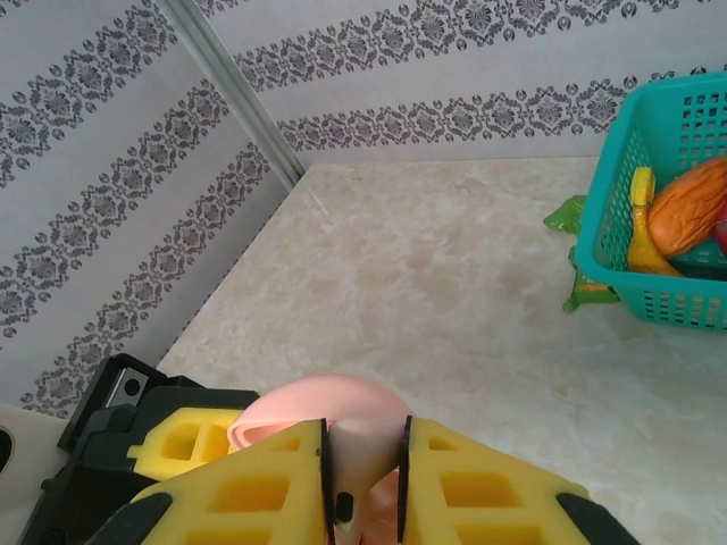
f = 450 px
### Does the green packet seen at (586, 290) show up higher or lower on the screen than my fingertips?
Higher.

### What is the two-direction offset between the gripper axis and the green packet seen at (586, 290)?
Right by 221 millimeters, down by 130 millimeters.

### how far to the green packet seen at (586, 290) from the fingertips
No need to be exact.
Roughly 411 millimeters.

